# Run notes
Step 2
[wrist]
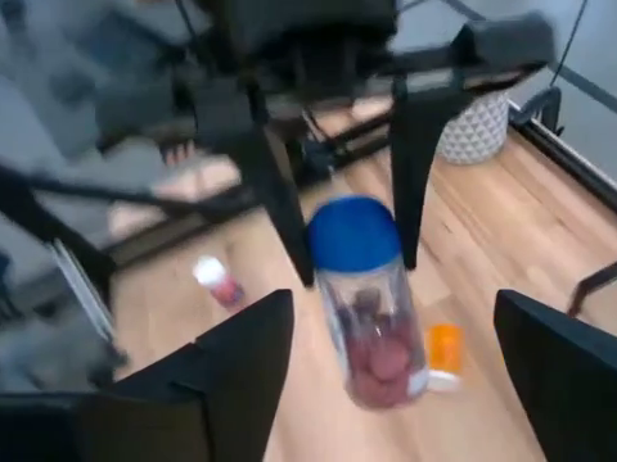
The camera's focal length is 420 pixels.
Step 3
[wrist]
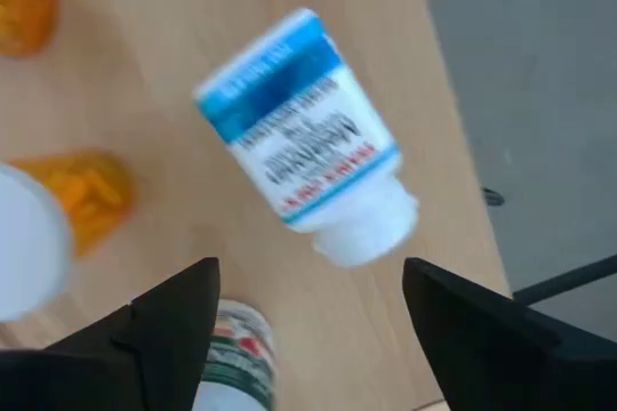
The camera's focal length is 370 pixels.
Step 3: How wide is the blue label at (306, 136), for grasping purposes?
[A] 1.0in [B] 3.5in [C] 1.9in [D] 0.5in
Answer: C
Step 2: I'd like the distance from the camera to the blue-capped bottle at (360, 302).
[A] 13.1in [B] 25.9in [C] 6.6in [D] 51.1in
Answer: C
